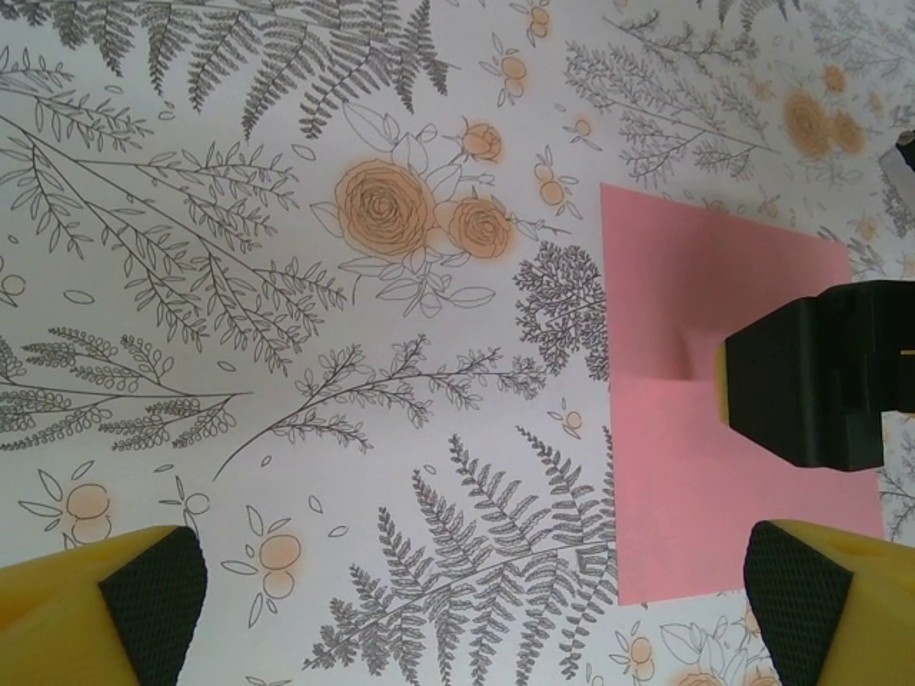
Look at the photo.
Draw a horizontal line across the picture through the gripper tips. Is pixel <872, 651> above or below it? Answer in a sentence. In the picture, pixel <872, 651> is below the gripper tips.
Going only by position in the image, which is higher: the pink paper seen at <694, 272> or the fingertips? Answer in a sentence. The pink paper seen at <694, 272> is higher in the image.
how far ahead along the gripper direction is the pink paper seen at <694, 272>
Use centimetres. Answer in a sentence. The pink paper seen at <694, 272> lies ahead of the gripper tips, along the gripper axis, by 20.2 cm.
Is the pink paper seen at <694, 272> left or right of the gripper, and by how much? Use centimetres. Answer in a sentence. The left/right gap between the gripper fingers and the pink paper seen at <694, 272> measures 11.6 cm to the right.
